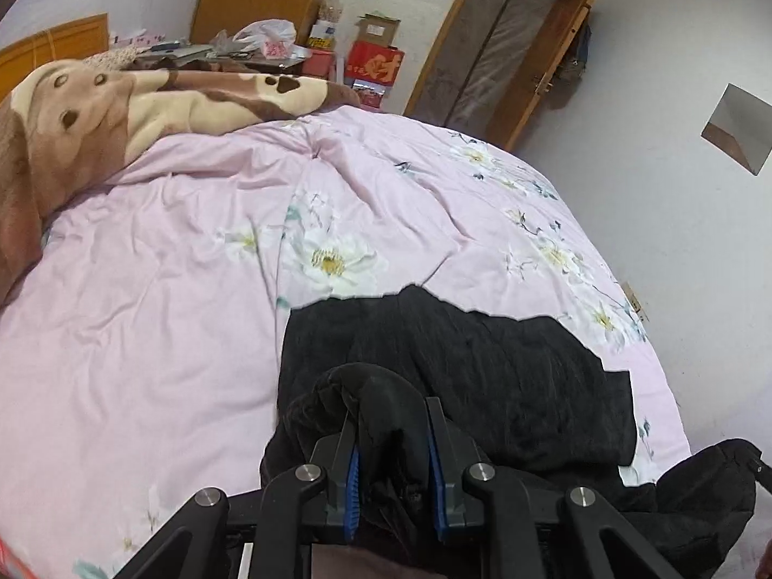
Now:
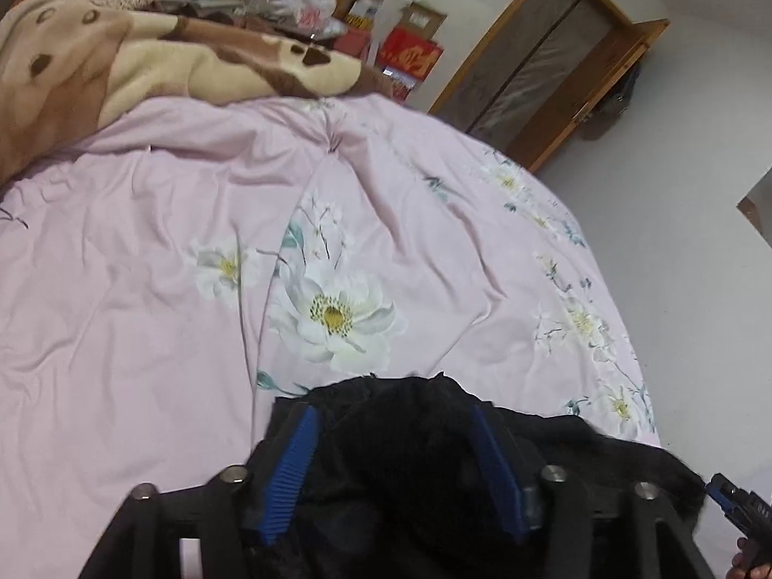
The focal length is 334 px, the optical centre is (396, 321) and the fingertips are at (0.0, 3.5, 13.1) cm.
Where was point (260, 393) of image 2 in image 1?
[279, 311]
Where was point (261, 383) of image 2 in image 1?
[279, 305]
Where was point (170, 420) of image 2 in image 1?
[216, 338]
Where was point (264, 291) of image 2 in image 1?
[276, 249]
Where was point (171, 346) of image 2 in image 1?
[212, 293]
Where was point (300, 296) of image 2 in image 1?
[302, 251]
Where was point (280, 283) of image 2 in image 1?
[287, 242]
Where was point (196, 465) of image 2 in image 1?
[236, 364]
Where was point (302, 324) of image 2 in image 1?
[307, 268]
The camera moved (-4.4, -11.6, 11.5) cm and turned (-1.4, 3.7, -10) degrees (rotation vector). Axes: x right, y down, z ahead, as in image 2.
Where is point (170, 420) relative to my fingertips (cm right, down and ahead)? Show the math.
In image 1: (216, 338)
Lens distortion: too large to triangulate
Estimated depth ~ 23.9 cm
Right of the camera ~ -20.2 cm
Down from the camera ~ 8.9 cm
From the fingertips = (right, down, depth) - fingertips = (-20.2, 8.9, 23.9) - (0.0, 3.5, 13.1) = (-20.2, 5.4, 10.8) cm
Between the fingers? no
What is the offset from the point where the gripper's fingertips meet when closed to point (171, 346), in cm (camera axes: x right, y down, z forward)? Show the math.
In image 1: (212, 293)
Lens distortion: too large to triangulate
Estimated depth ~ 27.1 cm
Right of the camera ~ -21.9 cm
Down from the camera ~ 2.5 cm
From the fingertips = (right, down, depth) - fingertips = (-21.9, 2.5, 27.1) - (0.0, 3.5, 13.1) = (-21.9, -1.0, 14.0) cm
Between the fingers? no
